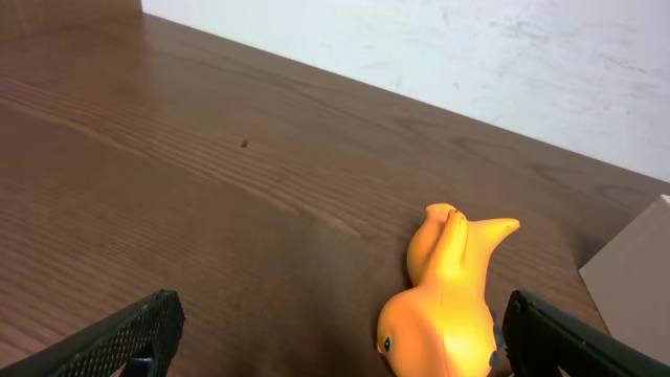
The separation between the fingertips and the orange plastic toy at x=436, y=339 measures 11.5 cm.
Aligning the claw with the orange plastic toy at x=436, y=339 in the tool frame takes 5.4 cm to the right and 8.2 cm down.
